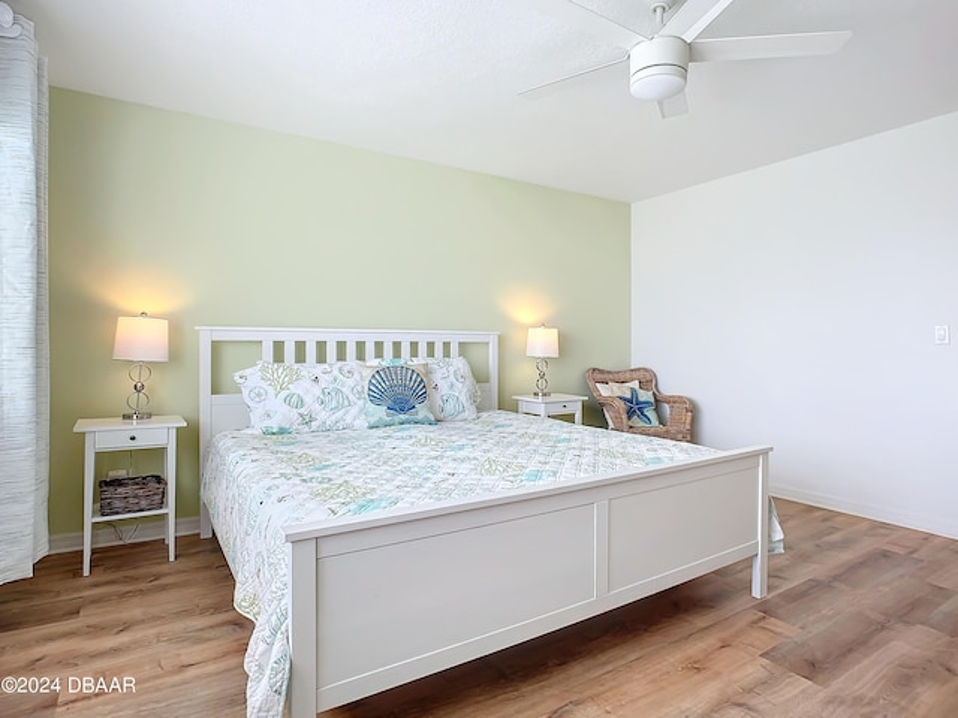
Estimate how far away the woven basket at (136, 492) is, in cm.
268.9
